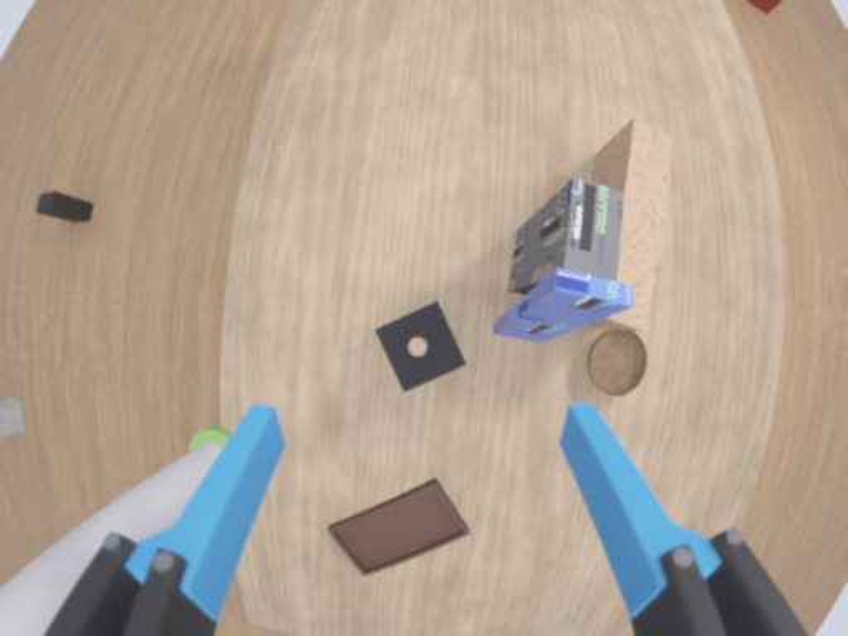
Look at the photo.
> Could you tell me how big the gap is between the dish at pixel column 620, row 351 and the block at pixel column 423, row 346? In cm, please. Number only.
15
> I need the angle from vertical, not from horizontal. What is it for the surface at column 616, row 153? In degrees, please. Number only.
0
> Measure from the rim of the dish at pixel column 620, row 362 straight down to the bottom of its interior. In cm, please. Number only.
2
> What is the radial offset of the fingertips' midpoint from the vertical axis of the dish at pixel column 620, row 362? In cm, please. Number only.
23
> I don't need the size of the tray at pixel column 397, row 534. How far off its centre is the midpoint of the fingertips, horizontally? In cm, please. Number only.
25
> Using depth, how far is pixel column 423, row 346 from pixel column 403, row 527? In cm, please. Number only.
25
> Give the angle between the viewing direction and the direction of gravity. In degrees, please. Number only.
1
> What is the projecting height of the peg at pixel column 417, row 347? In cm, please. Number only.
4
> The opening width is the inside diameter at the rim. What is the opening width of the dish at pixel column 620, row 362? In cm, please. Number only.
8
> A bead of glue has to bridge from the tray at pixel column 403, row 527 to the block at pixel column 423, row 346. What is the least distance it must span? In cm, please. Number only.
12
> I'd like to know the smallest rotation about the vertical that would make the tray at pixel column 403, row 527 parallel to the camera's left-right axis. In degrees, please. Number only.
29
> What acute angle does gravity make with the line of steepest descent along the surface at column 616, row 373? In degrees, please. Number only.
90
